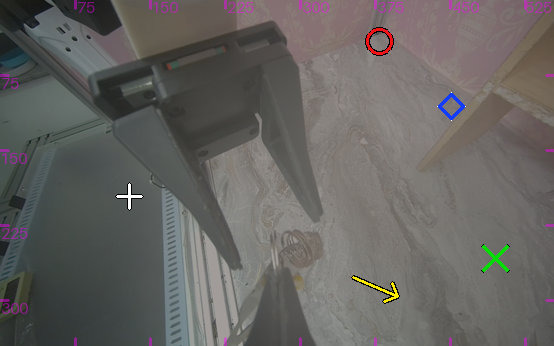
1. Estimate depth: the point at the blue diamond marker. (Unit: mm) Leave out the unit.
514
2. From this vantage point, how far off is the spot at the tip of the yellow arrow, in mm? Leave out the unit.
329
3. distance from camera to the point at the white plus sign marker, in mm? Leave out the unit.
498
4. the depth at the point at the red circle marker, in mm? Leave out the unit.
699
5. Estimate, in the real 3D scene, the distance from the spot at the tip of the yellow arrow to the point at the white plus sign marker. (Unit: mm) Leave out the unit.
621
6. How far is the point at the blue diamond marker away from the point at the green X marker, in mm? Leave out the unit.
355
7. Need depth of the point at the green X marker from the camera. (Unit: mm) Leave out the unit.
338
